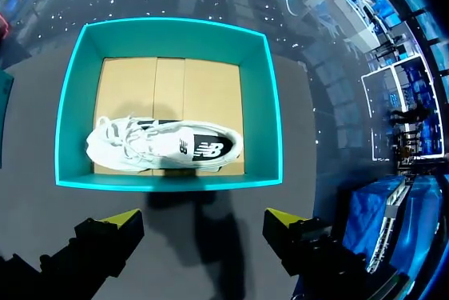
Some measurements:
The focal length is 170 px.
[request] Quick one: depth of the white shoe? Measure in centimetres.
[reply] 26.7 centimeters.
[request] How wide is the white shoe where the fingers would close on it? Measure in centimetres.
[reply] 7.9 centimeters.
